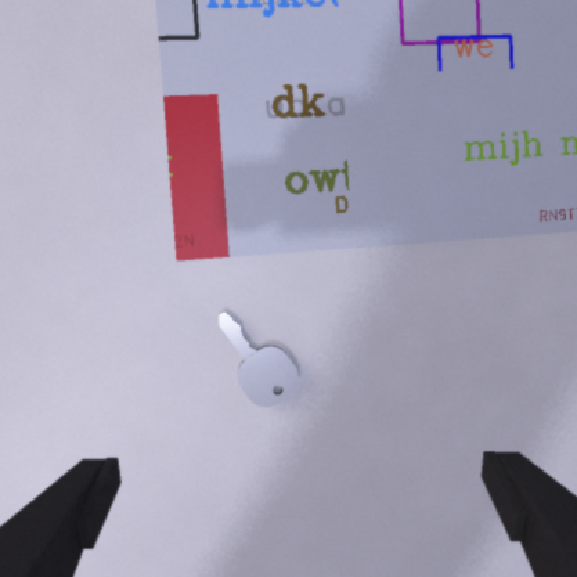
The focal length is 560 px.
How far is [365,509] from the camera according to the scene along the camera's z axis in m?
0.241

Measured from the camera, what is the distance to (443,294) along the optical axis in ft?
0.768

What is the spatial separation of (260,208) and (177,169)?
35mm

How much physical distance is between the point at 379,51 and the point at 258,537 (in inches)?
7.95

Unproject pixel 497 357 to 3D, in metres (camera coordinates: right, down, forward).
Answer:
(0.089, 0.029, 0.240)

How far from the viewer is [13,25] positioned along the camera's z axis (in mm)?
202

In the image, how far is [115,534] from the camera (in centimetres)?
23.0

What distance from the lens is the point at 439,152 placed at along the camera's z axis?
22.7 centimetres

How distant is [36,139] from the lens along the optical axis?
0.682 ft

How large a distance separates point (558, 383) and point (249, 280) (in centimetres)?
14.1

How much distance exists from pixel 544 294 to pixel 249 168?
0.445 ft

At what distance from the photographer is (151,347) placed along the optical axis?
22.2cm

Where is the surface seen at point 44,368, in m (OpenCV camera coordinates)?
(-0.092, 0.030, 0.218)

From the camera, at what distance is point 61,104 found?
0.680 feet
